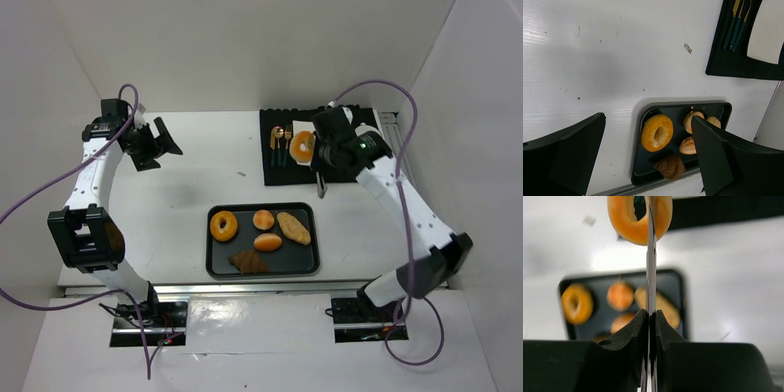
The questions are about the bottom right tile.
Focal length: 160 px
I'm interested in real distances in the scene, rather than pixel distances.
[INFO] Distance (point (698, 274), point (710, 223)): 4.4 inches
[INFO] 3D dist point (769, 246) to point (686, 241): 7.1 inches
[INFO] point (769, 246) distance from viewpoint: 13.6 inches
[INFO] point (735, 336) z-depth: 15.4 inches
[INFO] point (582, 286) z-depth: 17.1 inches
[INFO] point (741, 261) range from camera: 14.2 inches
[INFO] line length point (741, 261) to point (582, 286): 15.9 inches
